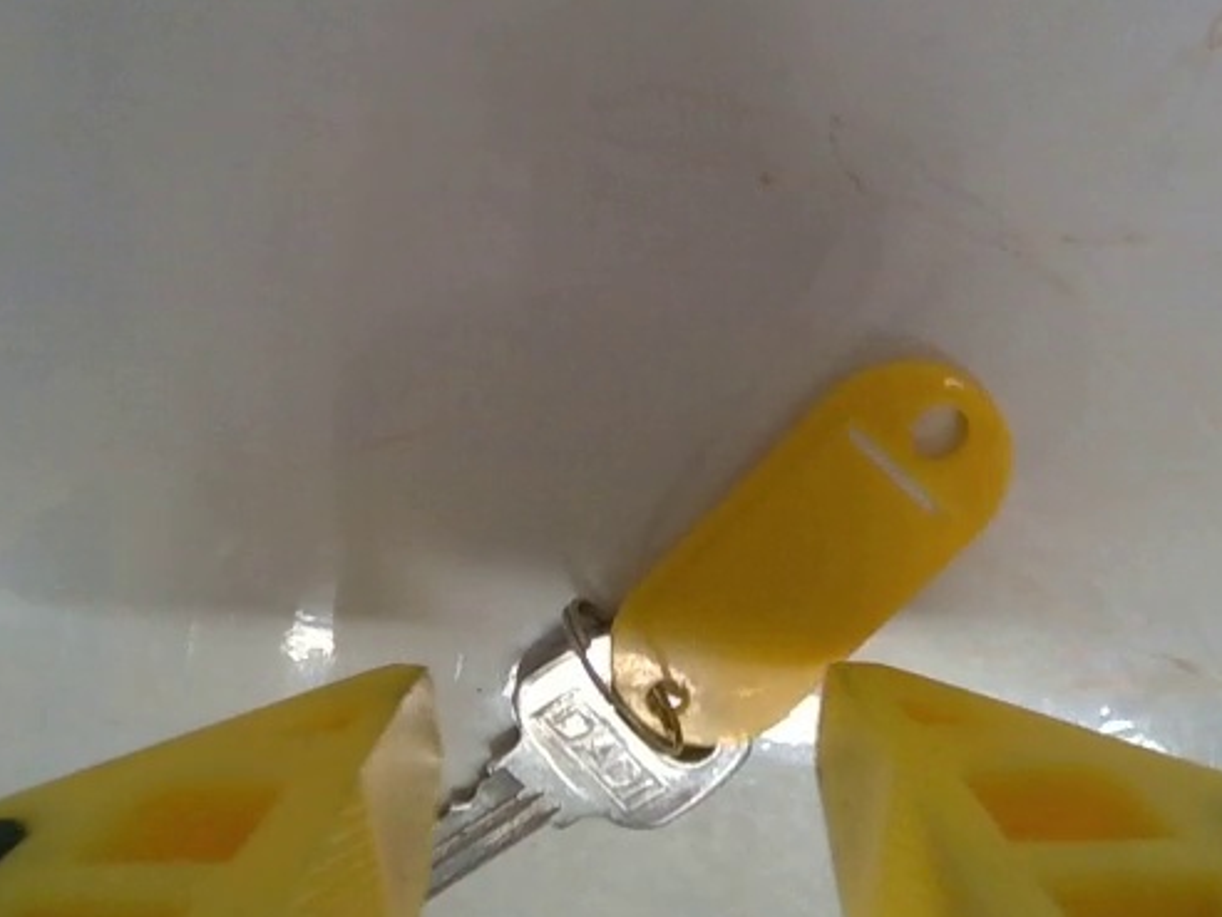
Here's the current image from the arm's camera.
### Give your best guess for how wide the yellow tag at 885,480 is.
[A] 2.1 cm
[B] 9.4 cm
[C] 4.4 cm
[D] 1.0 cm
[A]

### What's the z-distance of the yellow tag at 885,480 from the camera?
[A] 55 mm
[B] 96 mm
[B]

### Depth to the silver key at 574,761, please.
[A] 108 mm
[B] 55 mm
[A]

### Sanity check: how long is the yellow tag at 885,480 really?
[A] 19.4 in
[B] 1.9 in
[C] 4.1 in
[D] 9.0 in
[B]

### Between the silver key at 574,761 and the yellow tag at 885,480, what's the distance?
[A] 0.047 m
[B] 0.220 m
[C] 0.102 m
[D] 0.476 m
[A]

